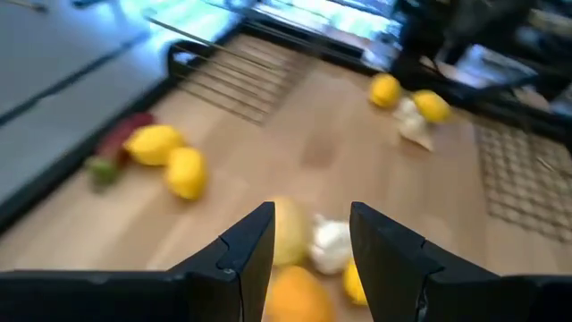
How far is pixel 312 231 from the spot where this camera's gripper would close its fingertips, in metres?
0.216

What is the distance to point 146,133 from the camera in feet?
1.163

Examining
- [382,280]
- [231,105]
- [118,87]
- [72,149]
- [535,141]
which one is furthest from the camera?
[118,87]

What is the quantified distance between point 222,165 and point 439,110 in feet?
1.211

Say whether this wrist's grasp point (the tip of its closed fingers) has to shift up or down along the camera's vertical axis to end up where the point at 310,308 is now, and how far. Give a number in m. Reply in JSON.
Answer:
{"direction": "down", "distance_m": 0.104}

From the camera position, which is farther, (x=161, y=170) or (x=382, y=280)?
(x=161, y=170)

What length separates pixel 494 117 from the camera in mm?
551

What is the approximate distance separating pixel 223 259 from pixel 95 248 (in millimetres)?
310

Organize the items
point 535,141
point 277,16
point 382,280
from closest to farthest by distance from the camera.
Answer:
point 382,280
point 535,141
point 277,16

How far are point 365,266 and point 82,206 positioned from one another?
1.139ft

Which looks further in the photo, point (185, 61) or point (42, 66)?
point (42, 66)

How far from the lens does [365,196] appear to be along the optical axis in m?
0.395

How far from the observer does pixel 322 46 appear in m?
0.609

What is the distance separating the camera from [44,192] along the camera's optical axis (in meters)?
0.326

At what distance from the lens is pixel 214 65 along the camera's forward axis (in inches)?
21.07

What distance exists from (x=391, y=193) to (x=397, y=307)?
349 millimetres

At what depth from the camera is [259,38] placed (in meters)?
0.621

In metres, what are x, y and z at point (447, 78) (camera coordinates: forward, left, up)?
(0.573, -0.316, 0.172)

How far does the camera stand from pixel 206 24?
601 millimetres

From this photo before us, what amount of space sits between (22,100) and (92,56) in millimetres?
518

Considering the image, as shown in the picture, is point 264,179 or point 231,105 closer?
point 264,179

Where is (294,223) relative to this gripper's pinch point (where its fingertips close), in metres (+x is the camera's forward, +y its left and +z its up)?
(0.189, 0.004, -0.041)

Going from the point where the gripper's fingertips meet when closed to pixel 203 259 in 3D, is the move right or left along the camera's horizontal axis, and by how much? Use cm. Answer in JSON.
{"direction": "left", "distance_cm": 2.8}

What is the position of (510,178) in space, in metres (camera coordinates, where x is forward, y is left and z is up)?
(0.460, -0.356, -0.023)

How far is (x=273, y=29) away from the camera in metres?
0.620

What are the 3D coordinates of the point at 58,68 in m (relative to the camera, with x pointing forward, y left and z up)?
(1.772, 1.425, 0.594)
